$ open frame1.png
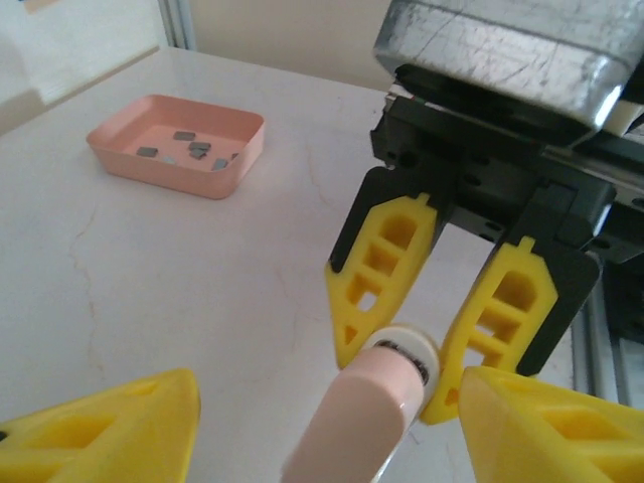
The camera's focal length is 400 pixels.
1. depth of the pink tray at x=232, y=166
0.433 m
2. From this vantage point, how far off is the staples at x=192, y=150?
0.505 m
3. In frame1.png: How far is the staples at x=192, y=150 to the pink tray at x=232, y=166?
0.105 m
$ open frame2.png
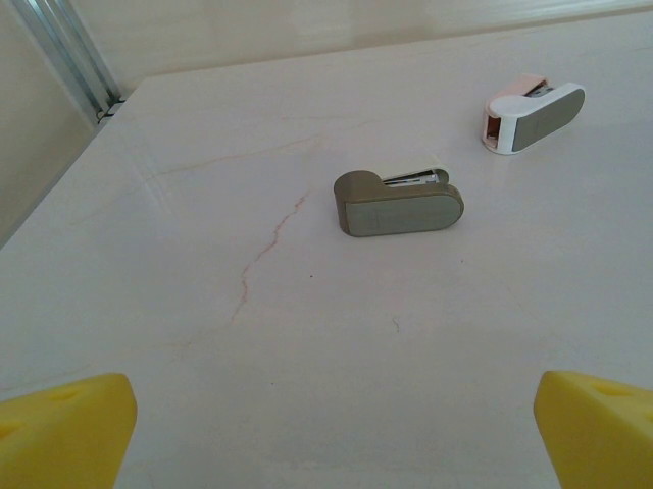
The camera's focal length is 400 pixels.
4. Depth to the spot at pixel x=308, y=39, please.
0.419 m
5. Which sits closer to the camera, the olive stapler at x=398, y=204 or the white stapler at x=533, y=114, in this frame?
the olive stapler
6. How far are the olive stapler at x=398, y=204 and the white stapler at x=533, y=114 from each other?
0.107 m
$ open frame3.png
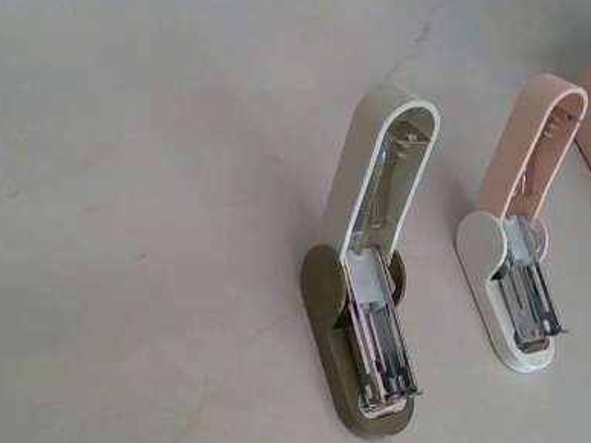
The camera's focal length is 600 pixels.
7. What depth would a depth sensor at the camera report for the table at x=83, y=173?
0.198 m
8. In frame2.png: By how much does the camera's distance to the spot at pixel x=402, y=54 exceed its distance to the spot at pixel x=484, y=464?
0.239 m
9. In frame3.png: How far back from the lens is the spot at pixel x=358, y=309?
0.194 m
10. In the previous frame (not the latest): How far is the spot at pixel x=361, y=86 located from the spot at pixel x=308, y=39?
0.116 m
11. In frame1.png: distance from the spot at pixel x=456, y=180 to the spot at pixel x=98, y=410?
0.113 m
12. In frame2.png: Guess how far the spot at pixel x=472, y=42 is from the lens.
0.373 m
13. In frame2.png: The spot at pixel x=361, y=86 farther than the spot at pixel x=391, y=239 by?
0.129 m
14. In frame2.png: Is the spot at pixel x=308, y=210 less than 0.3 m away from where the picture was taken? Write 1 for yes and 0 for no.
1
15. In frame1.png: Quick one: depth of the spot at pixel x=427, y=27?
0.068 m
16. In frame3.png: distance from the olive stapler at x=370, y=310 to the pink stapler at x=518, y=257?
0.080 m
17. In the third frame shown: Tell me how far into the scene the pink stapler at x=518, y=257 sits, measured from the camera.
0.240 m
